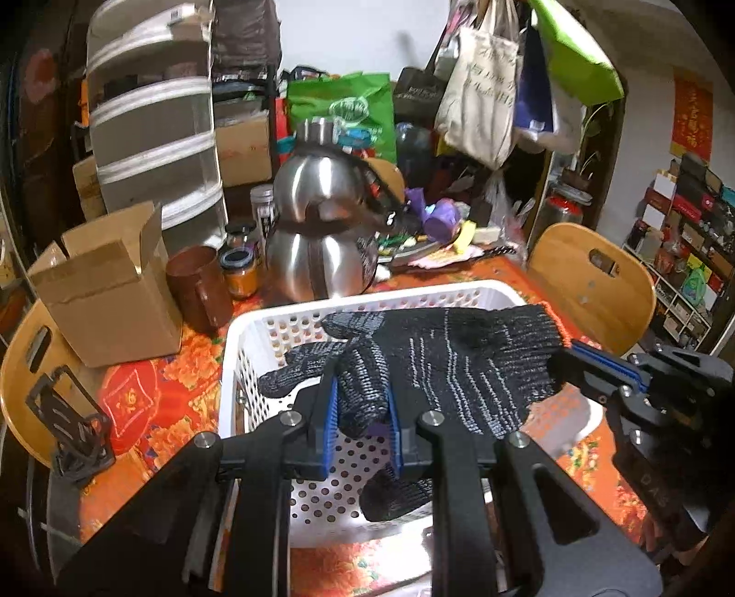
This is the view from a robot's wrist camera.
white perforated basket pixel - (276, 317)
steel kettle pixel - (322, 239)
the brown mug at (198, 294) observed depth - 33.7 centimeters.
